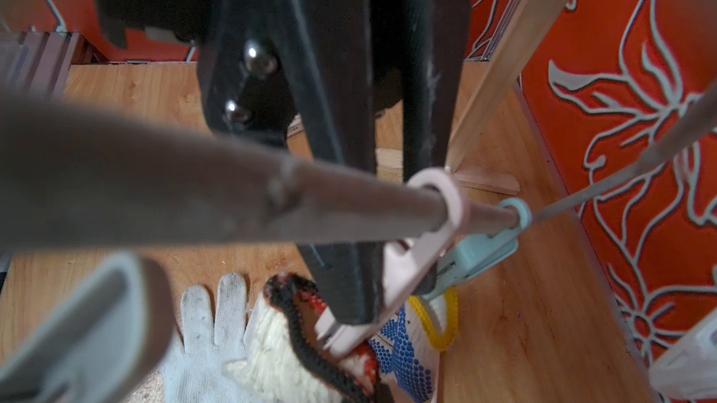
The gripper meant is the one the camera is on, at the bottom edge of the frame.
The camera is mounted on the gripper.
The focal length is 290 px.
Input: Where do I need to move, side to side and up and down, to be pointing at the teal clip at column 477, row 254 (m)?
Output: 0.05 right; 0.02 up
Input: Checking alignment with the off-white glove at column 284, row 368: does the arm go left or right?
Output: left
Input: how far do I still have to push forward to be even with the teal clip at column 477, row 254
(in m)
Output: 0.05
